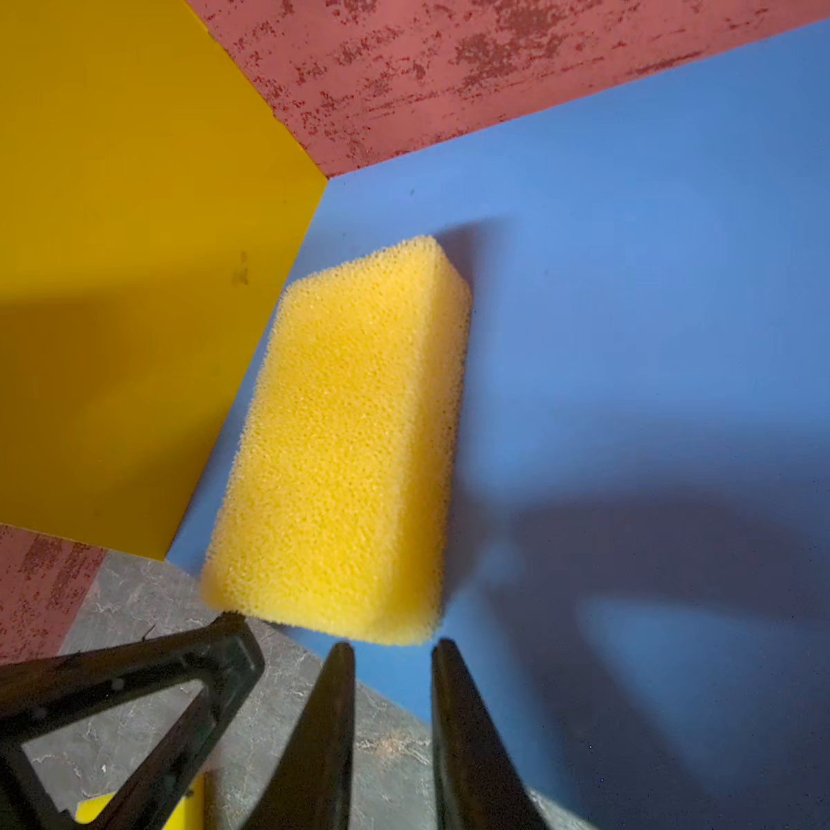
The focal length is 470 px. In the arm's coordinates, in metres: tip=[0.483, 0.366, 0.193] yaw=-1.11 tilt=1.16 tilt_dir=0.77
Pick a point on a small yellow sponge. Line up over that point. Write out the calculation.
Small yellow sponge: at (326, 548)
Where the gripper would land: (449, 680)
Offset right in the picture ≈ -0.019 m
Offset up in the picture ≈ 0.027 m
Picture right, in the arm's axes = (cos(yaw), sin(yaw)) = (cos(-1.11), sin(-1.11)) = (0.445, -0.896)
Picture up, in the arm's axes = (-sin(yaw), cos(yaw)) = (0.896, 0.445)
Move = offset right × picture right + offset up × picture up = -0.019 × (0.445, -0.896) + 0.027 × (0.896, 0.445) = (0.016, 0.029) m
Goal = tip + move = (0.483, 0.366) + (0.016, 0.029) = (0.499, 0.395) m
Length of the move = √(0.016² + 0.029²) = 0.033 m
Lined up before moving (within 0.02 m)? 0.033 ≥ 0.02, so no
